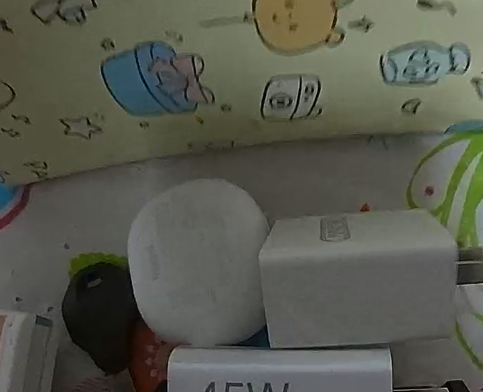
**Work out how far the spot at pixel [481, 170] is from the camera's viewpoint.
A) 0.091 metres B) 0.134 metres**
B) 0.134 metres

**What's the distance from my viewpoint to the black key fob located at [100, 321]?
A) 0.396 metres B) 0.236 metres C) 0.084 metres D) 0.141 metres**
D) 0.141 metres

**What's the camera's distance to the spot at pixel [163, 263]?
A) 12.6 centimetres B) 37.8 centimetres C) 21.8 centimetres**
A) 12.6 centimetres

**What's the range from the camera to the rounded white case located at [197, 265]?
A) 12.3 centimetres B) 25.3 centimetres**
A) 12.3 centimetres

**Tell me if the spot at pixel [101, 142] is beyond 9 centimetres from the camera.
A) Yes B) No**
A) Yes

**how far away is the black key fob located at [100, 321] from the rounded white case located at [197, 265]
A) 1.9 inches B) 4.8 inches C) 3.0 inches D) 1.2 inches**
A) 1.9 inches

